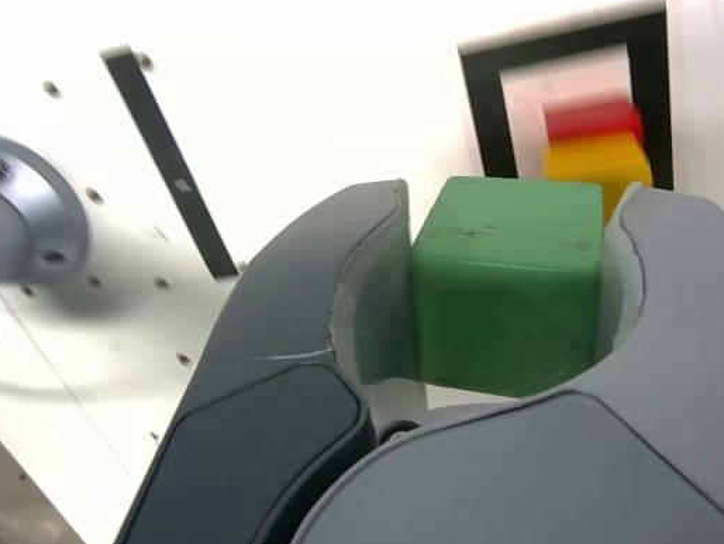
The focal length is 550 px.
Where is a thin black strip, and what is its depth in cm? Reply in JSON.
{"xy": [121, 62], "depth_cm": 29.9}
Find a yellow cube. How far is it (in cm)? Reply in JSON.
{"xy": [610, 161], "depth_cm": 22.5}
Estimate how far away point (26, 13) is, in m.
0.293
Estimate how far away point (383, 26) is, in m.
0.272
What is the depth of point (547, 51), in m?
0.268
